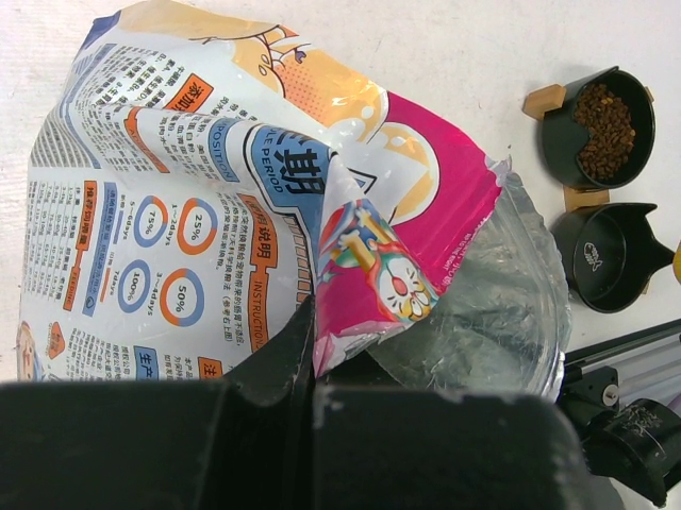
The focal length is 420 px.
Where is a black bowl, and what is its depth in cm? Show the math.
Position in the image: (569, 133)
Endpoints: (539, 150), (654, 116)
Apparent span = √((654 − 539)² + (150 − 116)²) = 120 px
Real span ≈ 13.6 cm
Distance from the camera = focal length × real span ÷ apparent span = 420 × 13.6 ÷ 120 = 47.6 cm
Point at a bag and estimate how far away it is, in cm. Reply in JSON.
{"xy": [202, 181], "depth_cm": 17.4}
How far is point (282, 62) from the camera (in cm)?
17.9
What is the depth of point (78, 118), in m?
0.182
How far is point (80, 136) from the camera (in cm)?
18.9
